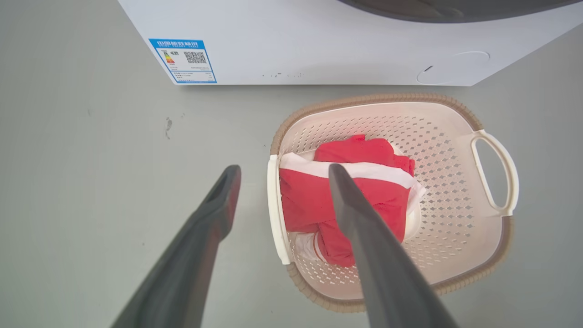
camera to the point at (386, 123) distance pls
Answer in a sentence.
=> The point at (386, 123) appears at a camera distance of 36.5 cm.
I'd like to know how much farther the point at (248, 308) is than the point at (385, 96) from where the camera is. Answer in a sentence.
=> The range offset of the point at (248, 308) beyond the point at (385, 96) is 4.7 cm.
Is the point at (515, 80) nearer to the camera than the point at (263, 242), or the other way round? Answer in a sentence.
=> From the camera's viewpoint, the closer of the point at (263, 242) and the point at (515, 80) is the point at (263, 242).
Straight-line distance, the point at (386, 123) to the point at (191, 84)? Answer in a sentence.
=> Measured in 3D, the distance from the point at (386, 123) to the point at (191, 84) is 35.8 cm.
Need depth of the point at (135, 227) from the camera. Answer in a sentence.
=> Judging by eye, the point at (135, 227) is 36.6 cm from the camera.
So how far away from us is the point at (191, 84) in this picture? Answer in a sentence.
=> Along the camera's viewing axis, the point at (191, 84) is 41.5 cm out.
